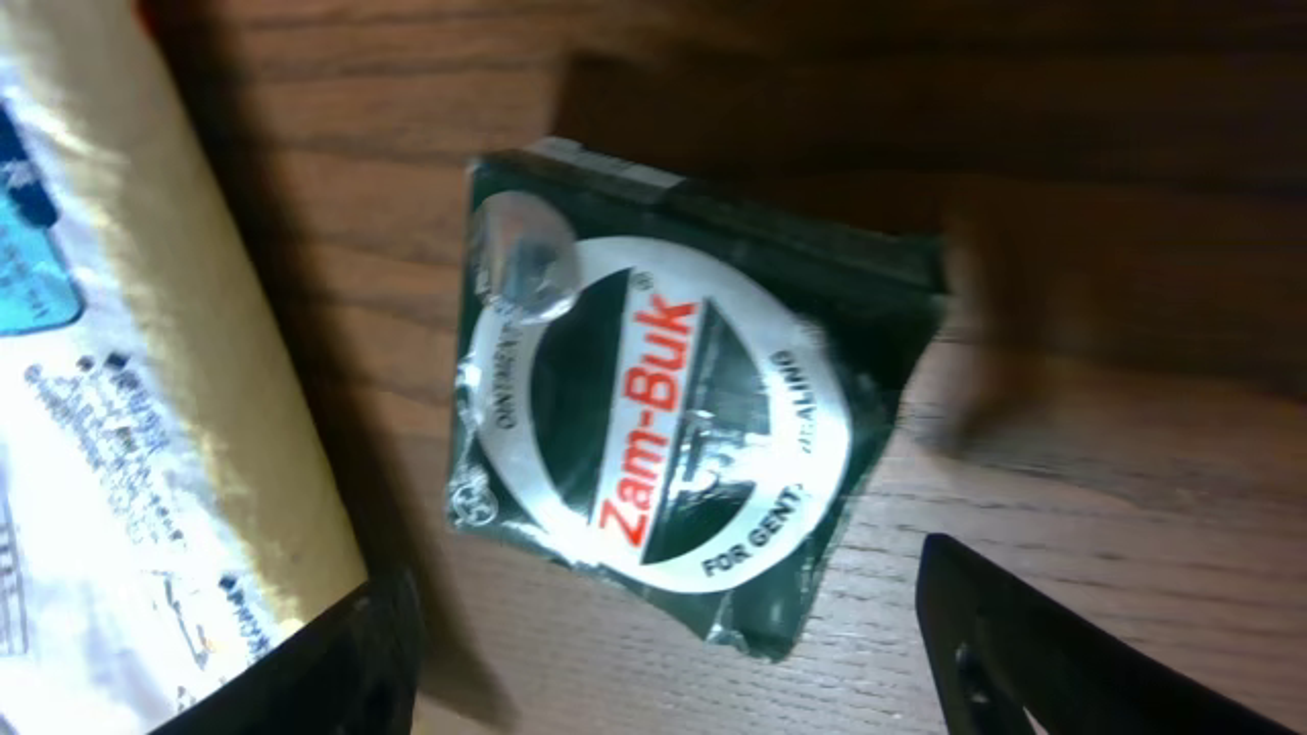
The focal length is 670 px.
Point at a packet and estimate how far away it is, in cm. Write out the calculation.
Pixel: (697, 327)
Endpoints: (459, 344), (877, 455)
Size in pixels = sqrt((877 - 459)^2 + (455 - 344)^2) = 432 px
True size ≈ 5.6 cm
Distance = focal length * true size / size in pixels = 670 * 5.6 / 432 = 8.7 cm
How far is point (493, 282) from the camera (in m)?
0.08
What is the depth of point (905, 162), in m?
0.09
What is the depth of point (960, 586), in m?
0.08
